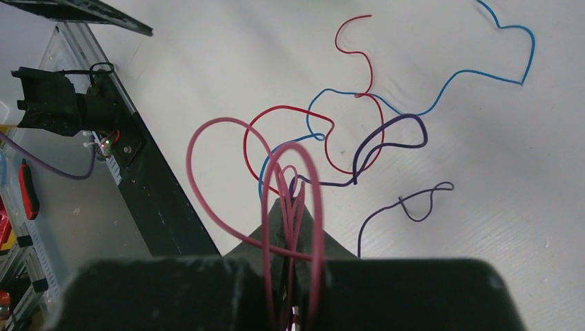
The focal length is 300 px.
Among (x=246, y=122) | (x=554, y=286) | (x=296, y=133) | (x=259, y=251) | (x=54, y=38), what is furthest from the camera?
(x=54, y=38)

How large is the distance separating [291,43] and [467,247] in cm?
30.0

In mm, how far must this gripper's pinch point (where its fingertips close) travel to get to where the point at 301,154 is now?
211

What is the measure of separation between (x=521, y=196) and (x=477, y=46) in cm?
14.4

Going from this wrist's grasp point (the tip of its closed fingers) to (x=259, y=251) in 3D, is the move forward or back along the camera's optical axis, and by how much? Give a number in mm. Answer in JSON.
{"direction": "back", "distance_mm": 68}

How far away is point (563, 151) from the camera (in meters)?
0.245

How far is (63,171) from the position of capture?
2.146 ft

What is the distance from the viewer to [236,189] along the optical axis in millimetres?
415

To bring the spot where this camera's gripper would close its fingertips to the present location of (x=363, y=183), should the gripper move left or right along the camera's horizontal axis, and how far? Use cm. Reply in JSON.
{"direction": "right", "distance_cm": 8.2}

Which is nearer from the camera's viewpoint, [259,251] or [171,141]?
[259,251]

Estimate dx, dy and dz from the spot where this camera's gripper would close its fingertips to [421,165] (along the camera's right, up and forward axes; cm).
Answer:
(13.4, 1.8, 14.9)

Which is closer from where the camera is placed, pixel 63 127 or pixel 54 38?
pixel 63 127

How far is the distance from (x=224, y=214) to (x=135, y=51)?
340mm

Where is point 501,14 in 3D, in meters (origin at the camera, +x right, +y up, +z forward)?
(0.191, 0.136, 0.264)

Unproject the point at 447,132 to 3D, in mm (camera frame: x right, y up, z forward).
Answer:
(153, 33, 287)

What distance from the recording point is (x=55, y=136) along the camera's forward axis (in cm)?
66.8

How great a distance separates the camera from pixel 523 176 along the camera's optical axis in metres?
0.258

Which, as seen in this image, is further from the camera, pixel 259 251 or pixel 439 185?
pixel 439 185

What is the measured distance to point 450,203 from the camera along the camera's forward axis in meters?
0.286

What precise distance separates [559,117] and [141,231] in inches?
22.97

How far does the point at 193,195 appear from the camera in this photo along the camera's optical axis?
0.456 m

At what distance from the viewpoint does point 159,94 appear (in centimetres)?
49.2

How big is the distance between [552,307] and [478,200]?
0.105 meters

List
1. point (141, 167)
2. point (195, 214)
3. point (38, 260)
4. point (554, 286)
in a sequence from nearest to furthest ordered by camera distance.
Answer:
point (554, 286)
point (195, 214)
point (141, 167)
point (38, 260)

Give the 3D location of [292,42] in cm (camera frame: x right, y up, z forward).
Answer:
(0.3, 15.4, 36.7)

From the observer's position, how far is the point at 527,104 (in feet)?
0.839

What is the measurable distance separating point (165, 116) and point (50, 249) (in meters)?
0.499
